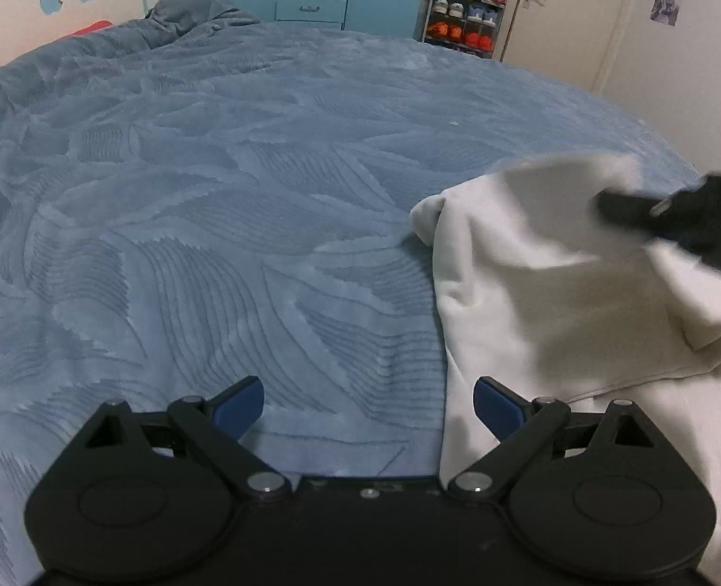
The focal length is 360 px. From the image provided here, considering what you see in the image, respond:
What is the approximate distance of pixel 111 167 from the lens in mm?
292

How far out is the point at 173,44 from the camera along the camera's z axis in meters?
0.639

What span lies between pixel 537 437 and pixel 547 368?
0.441 feet

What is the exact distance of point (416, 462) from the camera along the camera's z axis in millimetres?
156

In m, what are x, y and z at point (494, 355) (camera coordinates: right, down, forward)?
(0.077, 0.036, 0.192)

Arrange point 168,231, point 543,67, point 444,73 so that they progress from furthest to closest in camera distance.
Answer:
point 543,67 → point 444,73 → point 168,231

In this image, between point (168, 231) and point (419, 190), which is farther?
point (419, 190)

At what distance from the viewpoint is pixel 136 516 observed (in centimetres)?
4.3

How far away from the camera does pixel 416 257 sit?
0.253 metres

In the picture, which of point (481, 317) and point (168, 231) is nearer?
point (481, 317)

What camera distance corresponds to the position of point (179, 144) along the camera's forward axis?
13.00 inches

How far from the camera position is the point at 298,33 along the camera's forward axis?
2.509ft

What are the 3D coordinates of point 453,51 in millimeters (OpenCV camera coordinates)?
(270, -720, 849)

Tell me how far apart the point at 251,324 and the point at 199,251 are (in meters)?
0.077

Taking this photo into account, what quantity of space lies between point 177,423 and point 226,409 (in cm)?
2.8

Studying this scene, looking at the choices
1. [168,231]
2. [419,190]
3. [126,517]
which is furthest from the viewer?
[419,190]

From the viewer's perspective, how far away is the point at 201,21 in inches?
27.11

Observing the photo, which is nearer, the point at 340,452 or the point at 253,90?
the point at 340,452

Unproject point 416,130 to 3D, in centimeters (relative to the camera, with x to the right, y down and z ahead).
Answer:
(6.7, -20.1, 40.1)

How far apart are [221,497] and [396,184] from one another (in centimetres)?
29.8

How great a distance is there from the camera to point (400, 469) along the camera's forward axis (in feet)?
0.499

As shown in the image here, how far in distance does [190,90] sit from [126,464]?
0.565m

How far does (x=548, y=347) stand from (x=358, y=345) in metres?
0.114
